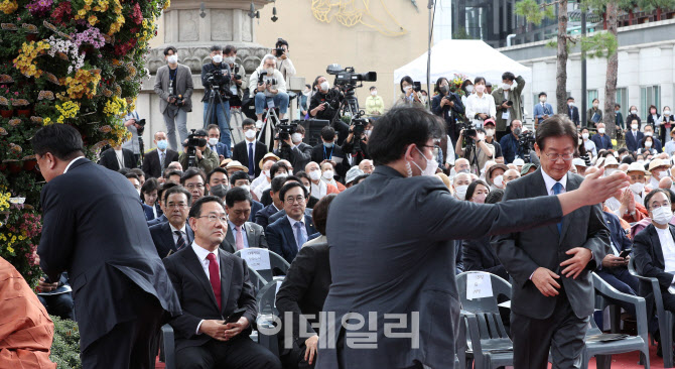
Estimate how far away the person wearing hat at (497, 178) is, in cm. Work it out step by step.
Opposite edges: (496, 163), (496, 188)
True size ≈ 30.5 cm
Size in the image = 188 − 163 = 25 px
Focal length ≈ 920 px
Distance = focal length × true size / size in the image = 920 × 30.5 / 25 = 1122.4 cm
